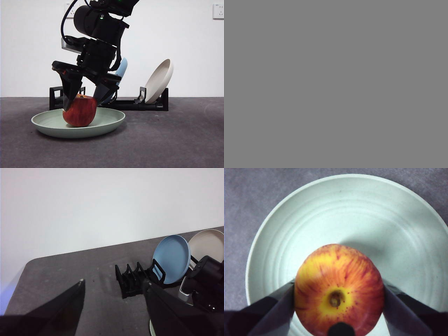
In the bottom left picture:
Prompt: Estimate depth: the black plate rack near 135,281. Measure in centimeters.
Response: 65.6cm

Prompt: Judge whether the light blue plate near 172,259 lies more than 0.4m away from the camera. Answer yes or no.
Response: yes

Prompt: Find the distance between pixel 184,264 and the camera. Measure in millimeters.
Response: 580mm

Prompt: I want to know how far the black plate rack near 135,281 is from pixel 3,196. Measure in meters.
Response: 0.715m

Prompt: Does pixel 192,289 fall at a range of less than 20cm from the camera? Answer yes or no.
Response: no

